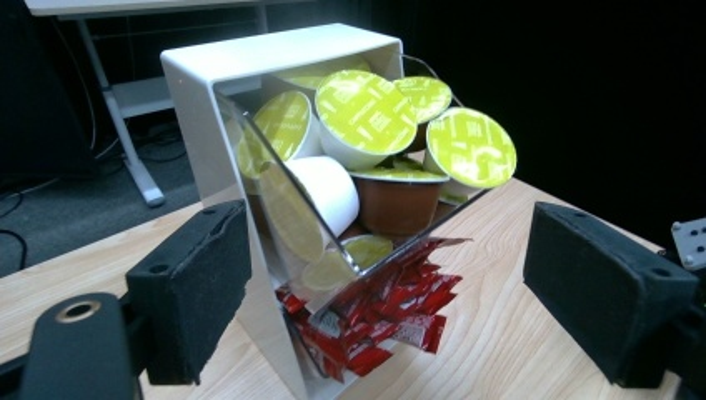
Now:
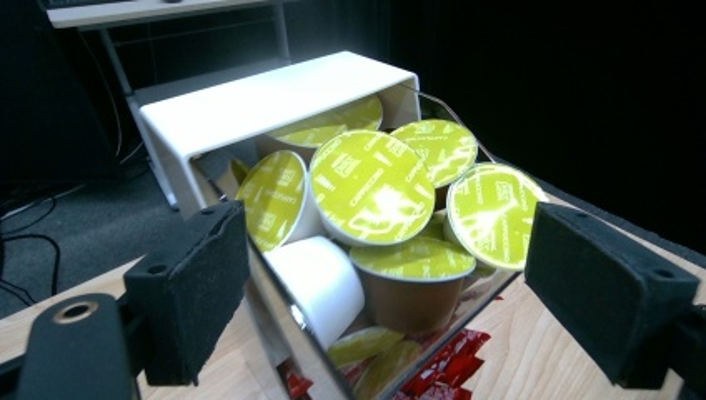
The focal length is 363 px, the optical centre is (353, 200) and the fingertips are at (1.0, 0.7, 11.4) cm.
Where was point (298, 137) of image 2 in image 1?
[302, 81]
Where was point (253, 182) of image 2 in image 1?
[261, 119]
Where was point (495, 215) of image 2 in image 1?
[466, 146]
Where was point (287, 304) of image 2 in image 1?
[303, 197]
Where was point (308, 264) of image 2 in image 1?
[315, 173]
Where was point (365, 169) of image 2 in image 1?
[361, 99]
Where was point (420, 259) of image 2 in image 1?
[405, 172]
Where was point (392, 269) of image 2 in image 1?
[382, 175]
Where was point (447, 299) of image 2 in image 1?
[428, 202]
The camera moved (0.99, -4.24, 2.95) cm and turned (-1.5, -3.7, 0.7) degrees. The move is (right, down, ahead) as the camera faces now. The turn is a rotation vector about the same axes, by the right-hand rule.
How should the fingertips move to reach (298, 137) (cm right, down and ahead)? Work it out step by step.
Match in image 1: (302, 81)
Lens distortion: small
Corrected for the turn = (302, 81) rotated by (1.5, 3.7, -0.7) degrees = (324, 72)
Parallax in y = 72 − 137 = -65 px
Pixels from centre = 72 − 200 = -128 px
Depth = (focal length × move down − pixels from centre × move ahead) / parallax = (363 × (-4.24) − (-128) × 2.95) / (-65) = (-1539.12 − (-377.6)) / (-65) = -1161.52 / (-65) = 17.9 cm
Right of the camera = (x − centre x) × depth / focal length = (298 − 353) × 17.9 / 363 = -2.7 cm
Down from the camera = (y − centre y) × depth / focal length = (137 − 200) × 17.9 / 363 = -3.1 cm
Offset = (right, down, depth) − fingertips = (-2.7, -3.1, 17.9) − (1.0, 0.7, 11.4) = (-3.7, -3.8, 6.5) cm
Would the fingertips close on that exact spot? no
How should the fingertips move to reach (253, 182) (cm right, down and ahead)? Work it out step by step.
Match in image 1: (261, 119)
Lens distortion: small
Corrected for the turn = (261, 119) rotated by (1.5, 3.7, -0.7) degrees = (284, 111)
Parallax in y = 111 − 182 = -71 px
Pixels from centre = 111 − 200 = -89 px
Depth = (focal length × move down − pixels from centre × move ahead) / parallax = (363 × (-4.24) − (-89) × 2.95) / (-71) = (-1539.12 − (-262.55)) / (-71) = -1276.57 / (-71) = 18.0 cm
Right of the camera = (x − centre x) × depth / focal length = (253 − 353) × 18.0 / 363 = -5.0 cm
Down from the camera = (y − centre y) × depth / focal length = (182 − 200) × 18.0 / 363 = -0.9 cm
Offset = (right, down, depth) − fingertips = (-5.0, -0.9, 18.0) − (1.0, 0.7, 11.4) = (-6.0, -1.6, 6.6) cm
Would the fingertips close on that exact spot? no
